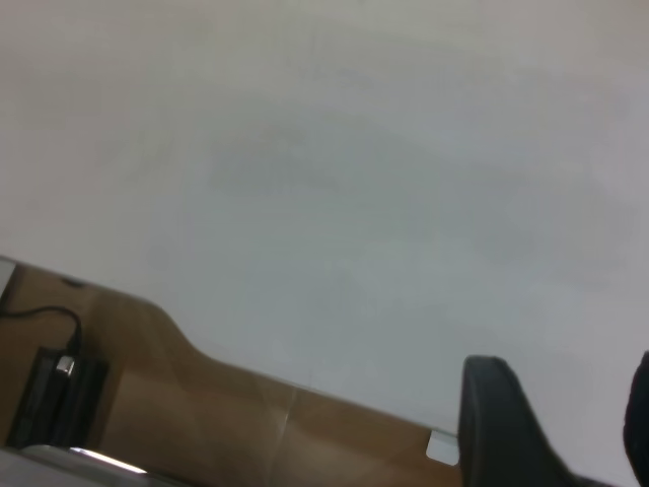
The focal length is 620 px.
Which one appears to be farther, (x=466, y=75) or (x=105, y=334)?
(x=105, y=334)

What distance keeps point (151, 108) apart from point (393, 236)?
209mm

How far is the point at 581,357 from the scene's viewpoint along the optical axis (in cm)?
39.7

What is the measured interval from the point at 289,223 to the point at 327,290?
56mm

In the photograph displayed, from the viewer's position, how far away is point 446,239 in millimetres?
426

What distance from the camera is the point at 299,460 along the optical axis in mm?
1260

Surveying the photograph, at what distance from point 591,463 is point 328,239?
0.708 ft

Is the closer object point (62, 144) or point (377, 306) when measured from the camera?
point (377, 306)

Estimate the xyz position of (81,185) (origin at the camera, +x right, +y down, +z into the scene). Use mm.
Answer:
(-173, -46, 454)

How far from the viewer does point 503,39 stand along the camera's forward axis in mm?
474

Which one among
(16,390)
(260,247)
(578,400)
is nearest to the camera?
(578,400)

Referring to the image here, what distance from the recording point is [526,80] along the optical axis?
18.17 inches

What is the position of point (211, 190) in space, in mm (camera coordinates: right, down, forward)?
(-78, -42, 447)

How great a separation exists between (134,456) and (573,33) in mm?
1162

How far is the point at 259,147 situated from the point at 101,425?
3.465 ft

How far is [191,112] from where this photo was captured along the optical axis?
1.535 ft

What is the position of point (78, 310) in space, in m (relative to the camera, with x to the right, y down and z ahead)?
(-0.542, 0.141, 1.402)

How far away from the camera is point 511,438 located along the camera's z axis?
0.307 feet

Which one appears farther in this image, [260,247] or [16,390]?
[16,390]

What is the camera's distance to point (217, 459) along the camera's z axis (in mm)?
1269

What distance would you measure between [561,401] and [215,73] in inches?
13.32

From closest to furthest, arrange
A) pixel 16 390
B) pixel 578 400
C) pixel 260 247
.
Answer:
pixel 578 400 → pixel 260 247 → pixel 16 390

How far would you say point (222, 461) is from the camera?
1.267 meters
